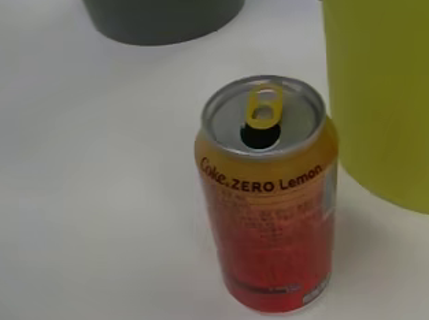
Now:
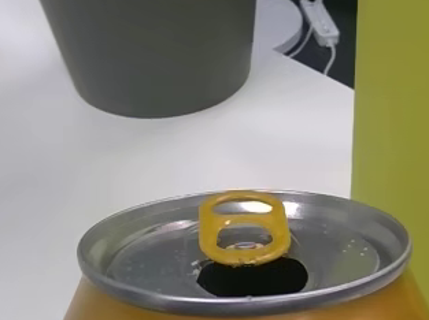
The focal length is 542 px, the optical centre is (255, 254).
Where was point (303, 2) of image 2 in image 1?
out of view
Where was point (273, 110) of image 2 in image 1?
[267, 30]
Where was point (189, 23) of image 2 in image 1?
out of view
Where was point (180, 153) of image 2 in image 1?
[189, 72]
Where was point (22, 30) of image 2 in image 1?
out of view
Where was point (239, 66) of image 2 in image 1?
out of view
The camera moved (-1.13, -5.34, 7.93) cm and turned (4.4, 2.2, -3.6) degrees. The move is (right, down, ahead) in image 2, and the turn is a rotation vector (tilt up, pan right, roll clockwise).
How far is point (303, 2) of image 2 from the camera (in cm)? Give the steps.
Match in image 1: out of view, so can't triangulate
Estimated depth ~ 226.4 cm
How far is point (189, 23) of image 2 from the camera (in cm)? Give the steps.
Match in image 1: out of view, so can't triangulate
Estimated depth ~ 38.4 cm
